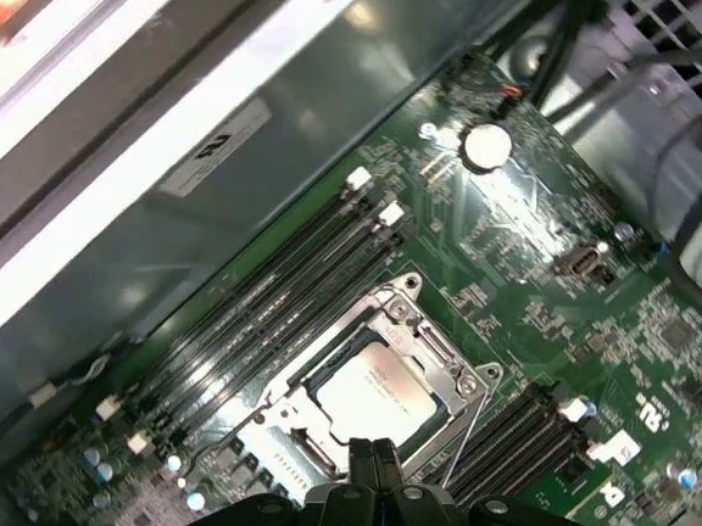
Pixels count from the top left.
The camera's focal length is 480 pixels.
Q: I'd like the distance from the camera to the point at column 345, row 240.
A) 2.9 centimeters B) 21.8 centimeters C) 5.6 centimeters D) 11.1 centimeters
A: B) 21.8 centimeters
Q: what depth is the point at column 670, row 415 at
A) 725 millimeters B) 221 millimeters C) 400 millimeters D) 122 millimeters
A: B) 221 millimeters
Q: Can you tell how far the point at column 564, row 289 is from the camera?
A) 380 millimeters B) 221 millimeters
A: B) 221 millimeters
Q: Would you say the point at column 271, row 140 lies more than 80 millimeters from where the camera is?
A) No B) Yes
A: B) Yes
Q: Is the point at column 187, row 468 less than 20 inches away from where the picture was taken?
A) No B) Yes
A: B) Yes
